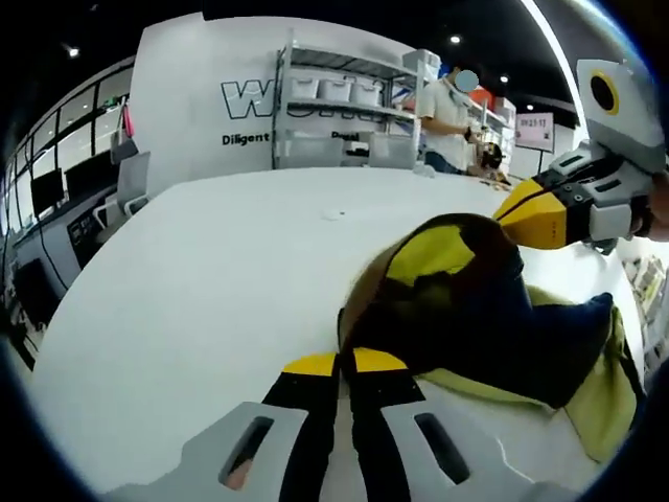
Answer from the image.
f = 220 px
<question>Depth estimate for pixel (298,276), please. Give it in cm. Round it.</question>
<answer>I'd estimate 22 cm.</answer>
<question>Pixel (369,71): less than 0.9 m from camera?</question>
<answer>No.</answer>
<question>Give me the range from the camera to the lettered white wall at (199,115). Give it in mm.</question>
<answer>Roughly 1671 mm from the viewpoint.</answer>
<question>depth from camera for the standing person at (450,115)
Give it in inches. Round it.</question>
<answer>Estimated at 45 in.</answer>
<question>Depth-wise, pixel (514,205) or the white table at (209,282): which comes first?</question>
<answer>Pixel (514,205), I think.</answer>
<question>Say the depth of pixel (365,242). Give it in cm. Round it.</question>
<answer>It's roughly 29 cm from the lens.</answer>
